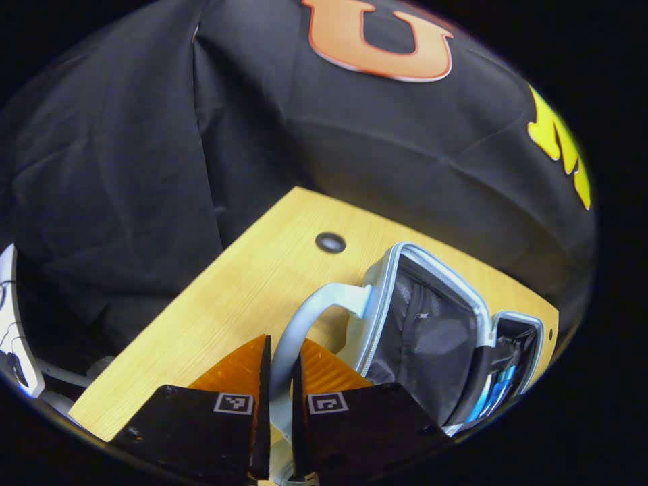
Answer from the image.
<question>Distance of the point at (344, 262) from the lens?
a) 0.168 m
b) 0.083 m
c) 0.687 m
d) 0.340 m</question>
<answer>d) 0.340 m</answer>
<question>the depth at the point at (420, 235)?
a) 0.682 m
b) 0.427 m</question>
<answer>b) 0.427 m</answer>
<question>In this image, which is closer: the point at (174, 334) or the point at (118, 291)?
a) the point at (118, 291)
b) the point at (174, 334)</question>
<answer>b) the point at (174, 334)</answer>
